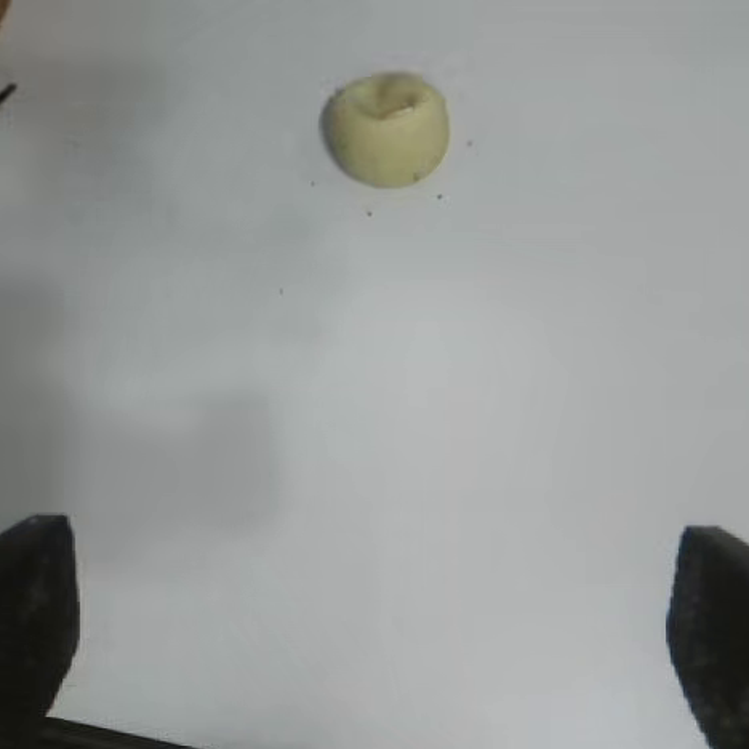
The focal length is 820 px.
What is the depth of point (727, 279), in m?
0.421
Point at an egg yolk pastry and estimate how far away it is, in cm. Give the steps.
Location: (386, 130)
Endpoints: (384, 72), (384, 188)
Span in pixels = 188 − 72 = 116 px
Physical span ≈ 6.0 cm
Distance from the camera = focal length × physical span / span in pixels = 820 × 6.0 / 116 = 42.4 cm
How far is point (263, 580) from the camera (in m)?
0.358
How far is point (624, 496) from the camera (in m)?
0.378
